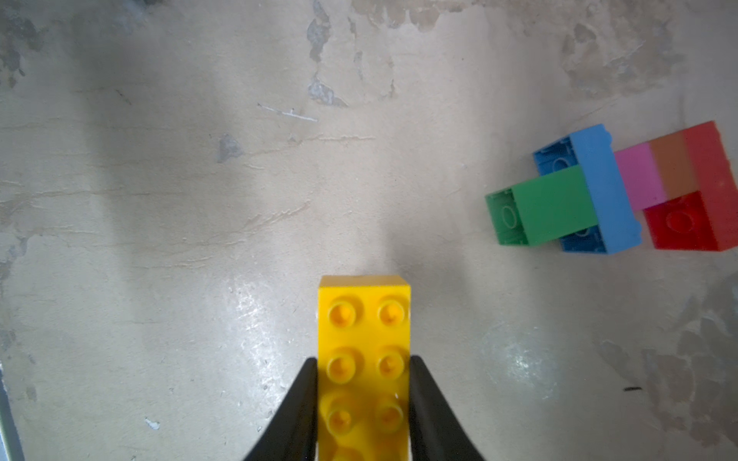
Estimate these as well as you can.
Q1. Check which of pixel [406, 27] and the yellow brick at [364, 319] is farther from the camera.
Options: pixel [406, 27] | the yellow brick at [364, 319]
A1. pixel [406, 27]

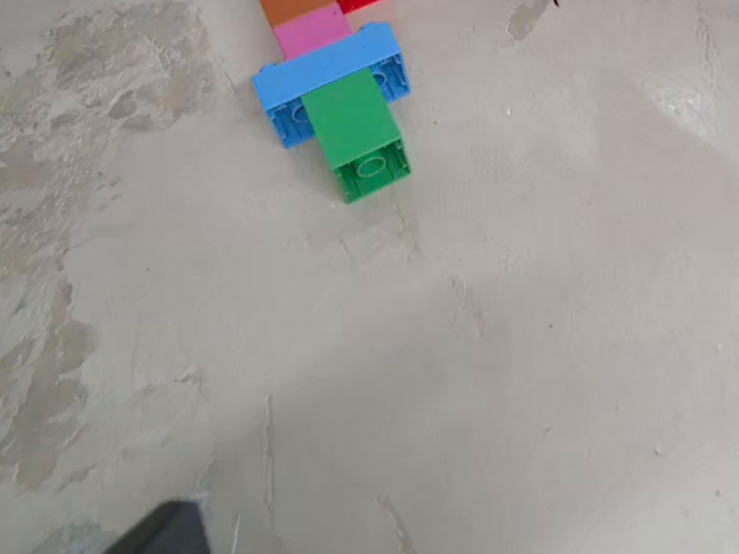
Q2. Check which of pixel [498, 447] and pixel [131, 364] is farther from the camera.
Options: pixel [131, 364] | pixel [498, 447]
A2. pixel [131, 364]

